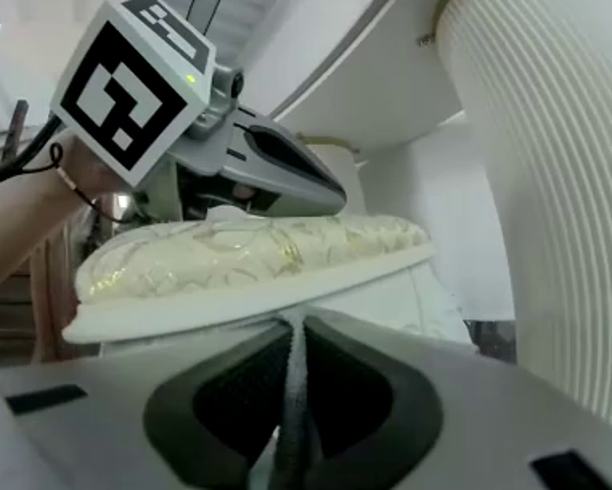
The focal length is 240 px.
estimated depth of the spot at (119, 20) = 5.2 centimetres
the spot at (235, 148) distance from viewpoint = 13.0 centimetres
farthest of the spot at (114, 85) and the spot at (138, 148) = the spot at (138, 148)
